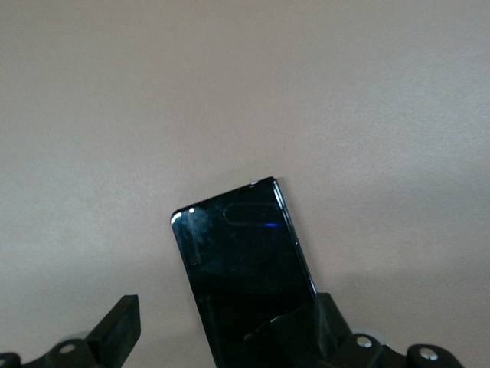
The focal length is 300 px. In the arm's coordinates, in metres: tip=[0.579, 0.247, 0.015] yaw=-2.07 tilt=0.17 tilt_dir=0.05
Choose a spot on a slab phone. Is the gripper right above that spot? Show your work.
Slab phone: pixel (241, 264)
Spot straight below the gripper: (232, 292)
Gap right in the picture ≈ 0.006 m
Gap up in the picture ≈ 0.017 m
Picture right, in the arm's axes = (cos(yaw), sin(yaw)) = (cos(-2.07), sin(-2.07)) = (-0.479, -0.878)
Picture up, in the arm's axes = (-sin(yaw), cos(yaw)) = (0.878, -0.479)
Move = gap right × picture right + gap up × picture up = 0.006 × (-0.479, -0.878) + 0.017 × (0.878, -0.479) = (0.012, -0.013) m
Goal = tip + move = (0.579, 0.247) + (0.012, -0.013) = (0.591, 0.234) m
Distance to move = √(0.012² + (-0.013)²) = 0.018 m
Lined up (within 0.02 m)? 0.018 < 0.02, so yes
